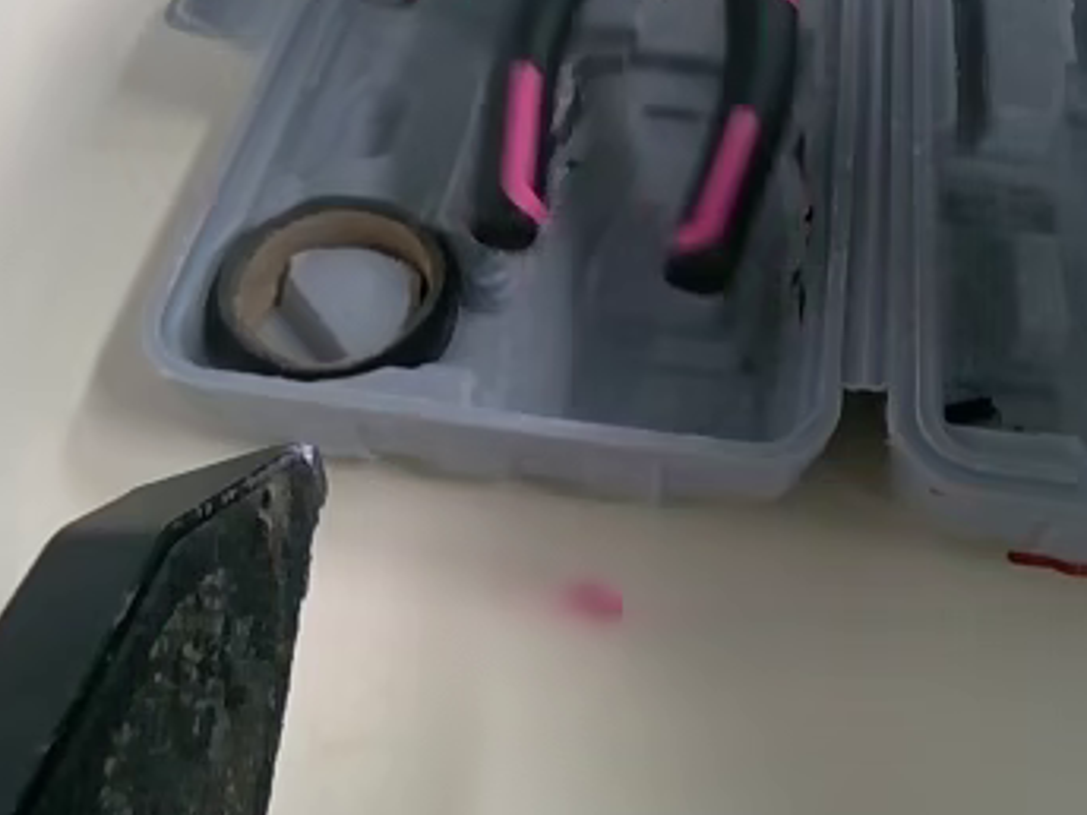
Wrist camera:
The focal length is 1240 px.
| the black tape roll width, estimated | 0.042 m. |
